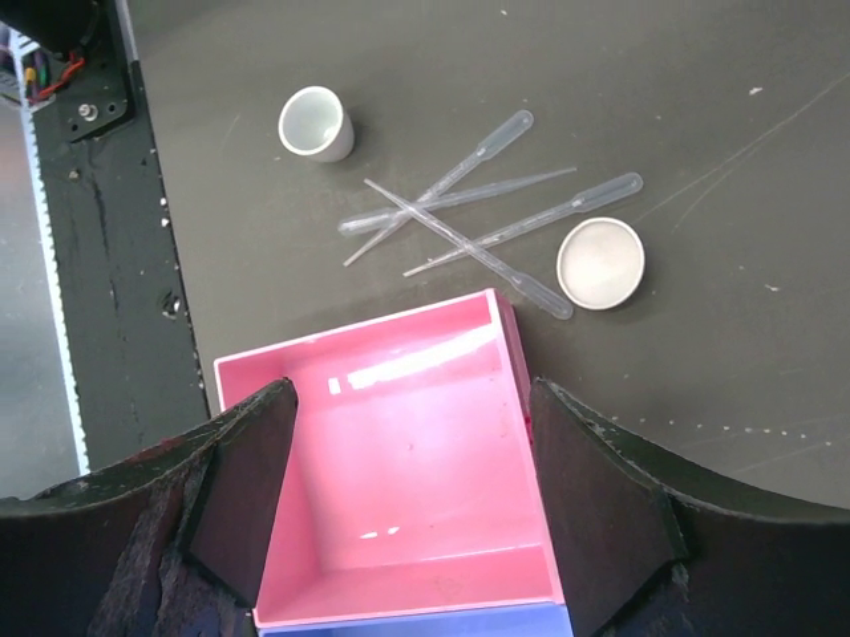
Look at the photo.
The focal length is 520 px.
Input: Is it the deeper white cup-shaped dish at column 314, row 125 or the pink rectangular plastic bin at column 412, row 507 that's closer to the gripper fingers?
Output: the pink rectangular plastic bin
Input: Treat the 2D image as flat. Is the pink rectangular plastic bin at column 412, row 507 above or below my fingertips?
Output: below
